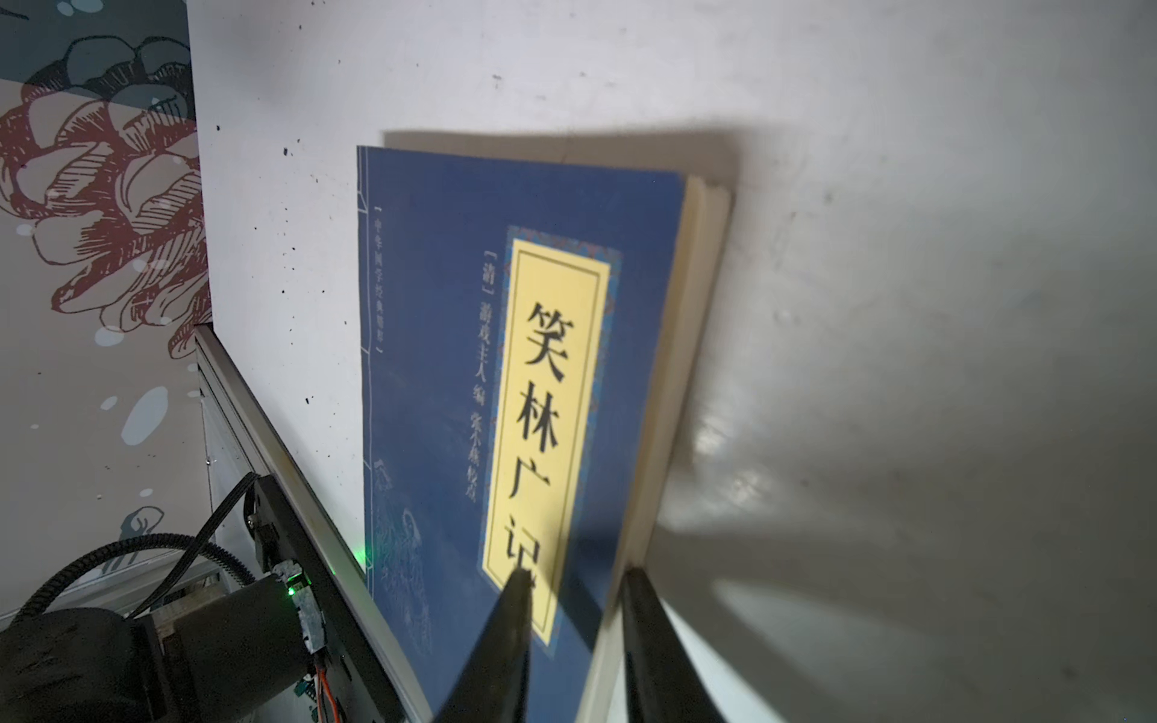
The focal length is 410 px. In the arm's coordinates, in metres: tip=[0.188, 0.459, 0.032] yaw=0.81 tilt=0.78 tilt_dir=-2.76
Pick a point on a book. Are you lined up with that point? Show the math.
Book: pixel (540, 272)
Going straight down, the gripper lands at: (576, 584)
Offset right in the image ≈ -0.010 m
Offset up in the image ≈ 0.067 m
Image right, in the arm's axes = (cos(yaw), sin(yaw)) = (cos(0.81), sin(0.81)) = (0.689, 0.724)
Image up, in the arm's axes = (-sin(yaw), cos(yaw)) = (-0.724, 0.689)
Move = offset right × image right + offset up × image up = -0.010 × (0.689, 0.724) + 0.067 × (-0.724, 0.689) = (-0.055, 0.039) m
New position = tip + move = (0.188, 0.459) + (-0.055, 0.039) = (0.133, 0.498) m
Length of the move = √((-0.055)² + 0.039²) = 0.067 m
Lined up (within 0.02 m)? 0.067 ≥ 0.02, so no
